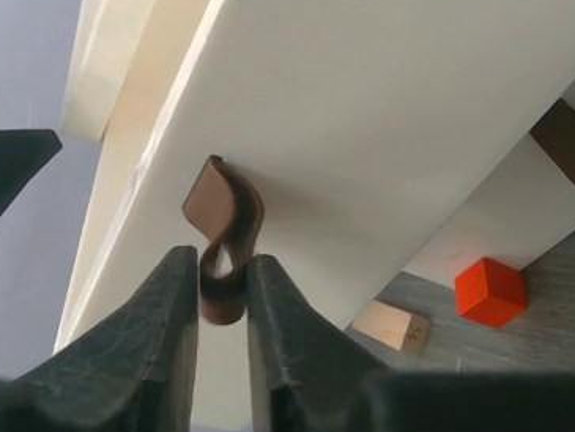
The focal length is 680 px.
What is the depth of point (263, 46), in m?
0.144
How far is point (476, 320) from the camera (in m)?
0.360
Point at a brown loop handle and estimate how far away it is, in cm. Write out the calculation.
Location: (224, 205)
Opposite edges: (202, 316), (232, 168)
Span in pixels = √((232 − 202)² + (316 − 168)²) = 151 px
True span ≈ 3.6 cm
Distance from the camera = focal length × true span / span in pixels = 680 × 3.6 / 151 = 16.2 cm
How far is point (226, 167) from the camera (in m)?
0.163
